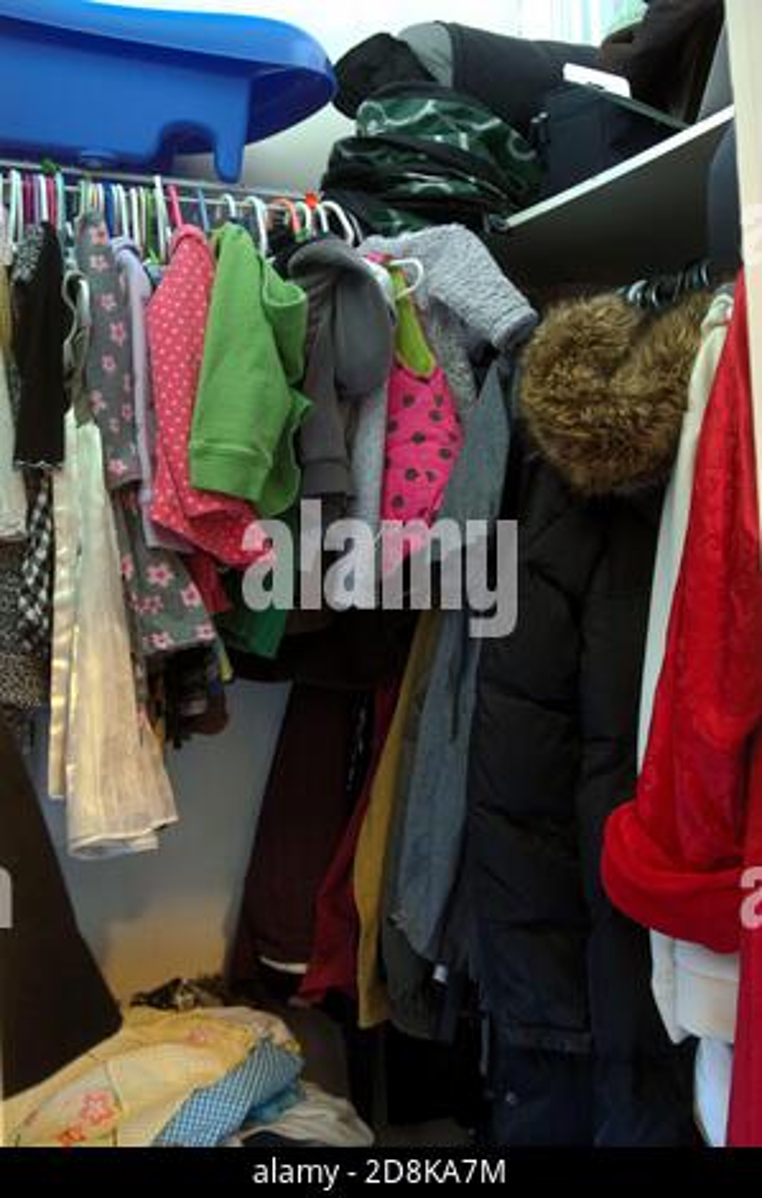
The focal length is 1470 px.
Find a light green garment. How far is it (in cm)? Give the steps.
Pixel: (251, 381)
Edges: (245, 230), (258, 513)
Size in pixels = √((258 − 245)² + (513 − 230)²) = 283 px
Physical size ≈ 32.3 cm
Distance from the camera = focal length × physical size / size in pixels = 1470 × 32.3 / 283 = 167.8 cm
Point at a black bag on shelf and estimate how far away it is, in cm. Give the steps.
Pixel: (595, 133)
Edges: (539, 149), (681, 121)
Size in pixels = √((681 − 539)² + (149 − 121)²) = 145 px
Physical size ≈ 19.2 cm
Distance from the camera = focal length × physical size / size in pixels = 1470 × 19.2 / 145 = 194.6 cm
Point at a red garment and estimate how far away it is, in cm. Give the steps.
Pixel: (340, 885)
Edges: (317, 1003), (391, 684)
Size in pixels = √((391 − 317)² + (1003 − 684)²) = 327 px
Physical size ≈ 44.7 cm
Distance from the camera = focal length × physical size / size in pixels = 1470 × 44.7 / 327 = 200.9 cm
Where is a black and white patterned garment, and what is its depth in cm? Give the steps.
Pixel: (39, 569)
Edges: (31, 651), (42, 472)
Size in pixels = √((42 − 31)² + (651 − 472)²) = 179 px
Physical size ≈ 20.1 cm
Distance from the camera = focal length × physical size / size in pixels = 1470 × 20.1 / 179 = 165.1 cm
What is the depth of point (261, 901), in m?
2.095
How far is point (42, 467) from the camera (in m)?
1.638
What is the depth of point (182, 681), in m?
1.808
